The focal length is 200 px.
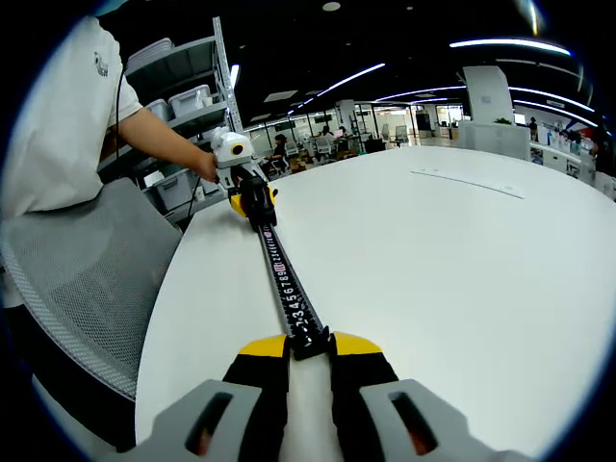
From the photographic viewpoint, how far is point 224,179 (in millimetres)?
376

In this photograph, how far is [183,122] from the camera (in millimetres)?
849

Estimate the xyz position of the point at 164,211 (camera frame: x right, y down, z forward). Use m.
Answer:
(-1.085, -0.198, 1.212)

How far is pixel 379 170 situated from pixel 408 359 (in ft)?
1.700

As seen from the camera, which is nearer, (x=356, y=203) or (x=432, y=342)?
(x=432, y=342)

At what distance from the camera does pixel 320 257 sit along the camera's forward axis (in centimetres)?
22.1

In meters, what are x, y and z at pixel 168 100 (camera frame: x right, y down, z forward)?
(-0.960, -0.928, 0.881)

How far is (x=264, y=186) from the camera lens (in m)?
0.323

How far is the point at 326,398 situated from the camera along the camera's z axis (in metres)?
0.089

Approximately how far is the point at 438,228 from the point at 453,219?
0.036m

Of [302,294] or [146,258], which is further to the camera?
[146,258]

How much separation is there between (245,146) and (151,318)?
0.347m

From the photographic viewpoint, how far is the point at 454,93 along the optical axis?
3.609 metres

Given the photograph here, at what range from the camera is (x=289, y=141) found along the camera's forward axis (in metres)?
5.235

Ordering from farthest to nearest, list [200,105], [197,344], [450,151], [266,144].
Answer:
1. [266,144]
2. [200,105]
3. [450,151]
4. [197,344]

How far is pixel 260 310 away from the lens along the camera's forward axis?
168mm

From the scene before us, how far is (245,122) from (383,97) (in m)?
4.087
